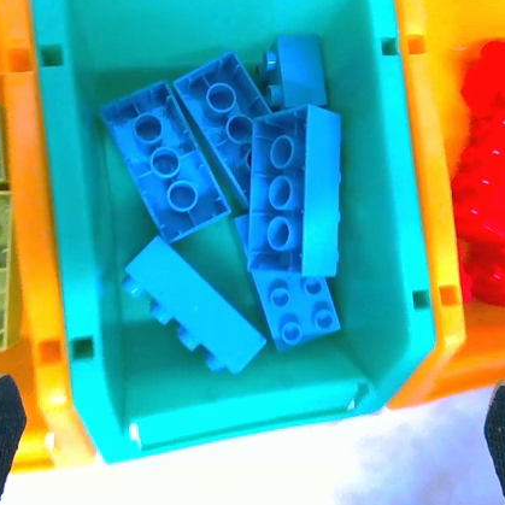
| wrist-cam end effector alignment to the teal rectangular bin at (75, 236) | left: 0.053 m / up: 0.007 m |
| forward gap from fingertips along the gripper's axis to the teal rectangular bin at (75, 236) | 0.057 m |
